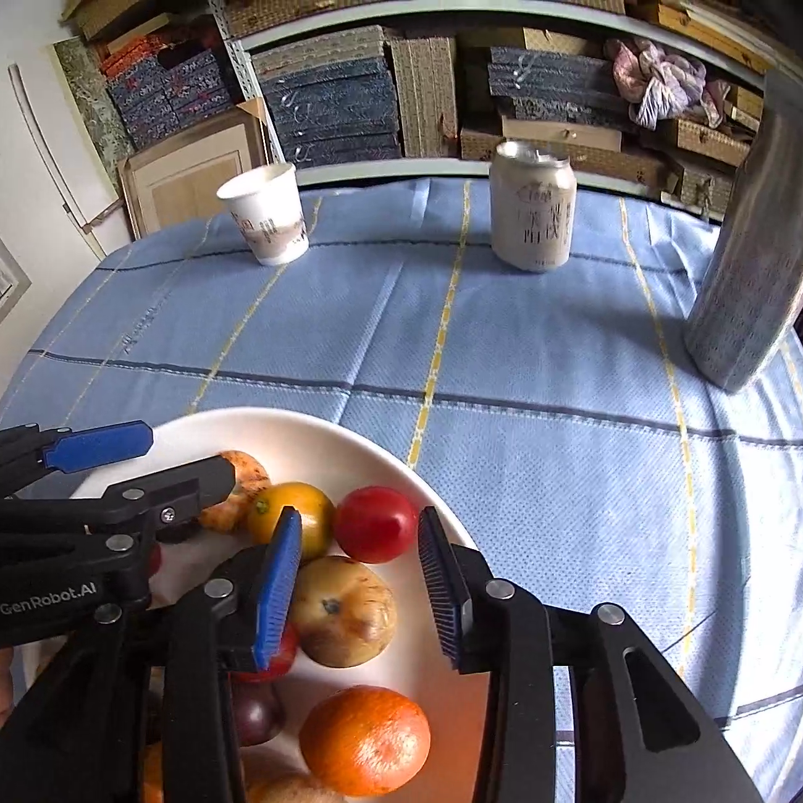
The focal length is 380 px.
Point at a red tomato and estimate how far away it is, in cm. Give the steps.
Position in the image: (375, 524)
Edge pixels: (367, 563), (382, 486)
Span in the image = sqrt((382 - 367)**2 + (563 - 486)**2) = 78 px
Actual span ~ 3.1 cm
Distance from the camera = focal length * actual span / span in the image = 380 * 3.1 / 78 = 15.1 cm
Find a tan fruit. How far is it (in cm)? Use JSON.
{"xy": [344, 612], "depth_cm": 12.4}
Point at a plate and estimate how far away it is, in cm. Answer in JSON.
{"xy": [359, 445], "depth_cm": 16.2}
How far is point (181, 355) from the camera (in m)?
0.286
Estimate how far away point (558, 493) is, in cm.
16.6
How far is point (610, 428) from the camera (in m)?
0.177
